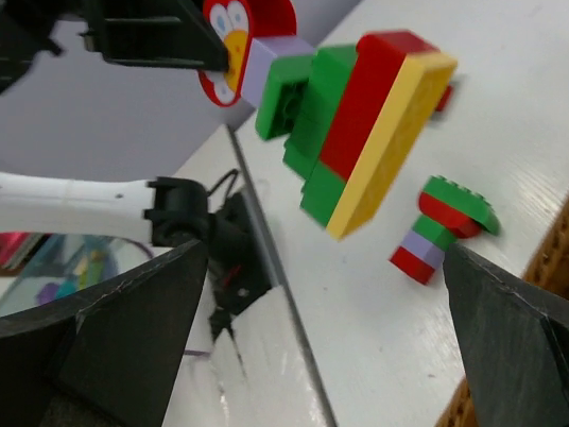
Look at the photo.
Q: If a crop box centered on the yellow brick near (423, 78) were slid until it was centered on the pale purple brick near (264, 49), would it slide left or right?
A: Left
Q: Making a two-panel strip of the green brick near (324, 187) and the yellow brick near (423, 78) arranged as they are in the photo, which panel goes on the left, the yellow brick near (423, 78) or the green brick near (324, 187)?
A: The green brick
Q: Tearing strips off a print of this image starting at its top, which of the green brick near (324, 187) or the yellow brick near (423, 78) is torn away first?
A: The yellow brick
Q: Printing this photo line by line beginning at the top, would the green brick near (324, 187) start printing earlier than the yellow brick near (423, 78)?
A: No
